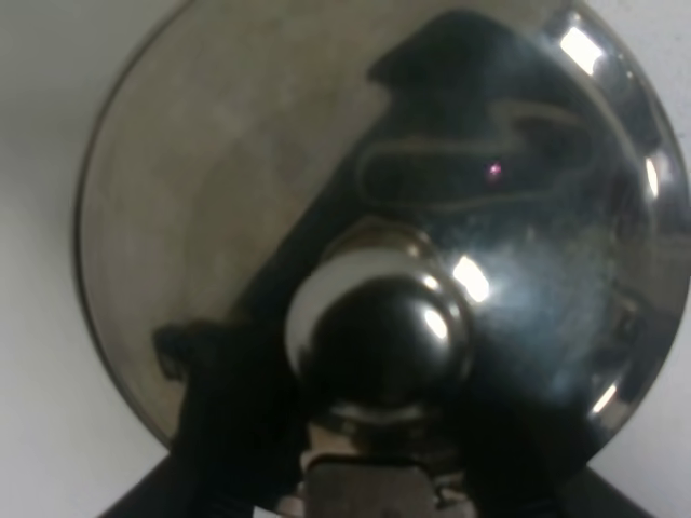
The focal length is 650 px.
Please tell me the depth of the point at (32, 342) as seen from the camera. About 181 mm.
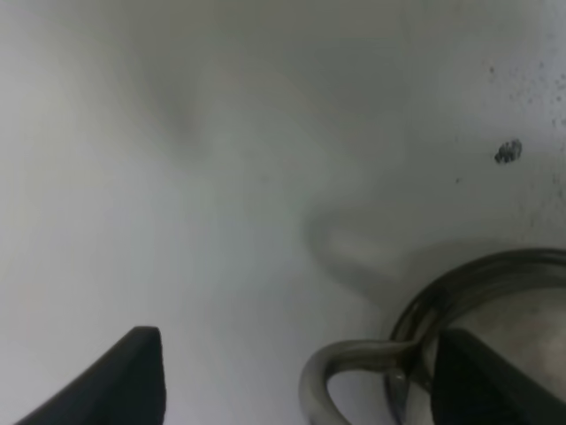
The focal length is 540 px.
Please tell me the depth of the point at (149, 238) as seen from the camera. About 198 mm.
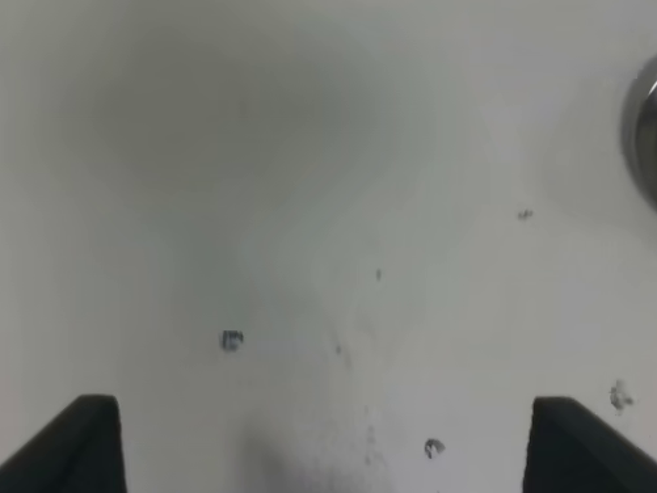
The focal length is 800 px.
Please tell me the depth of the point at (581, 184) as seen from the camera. About 335 mm.
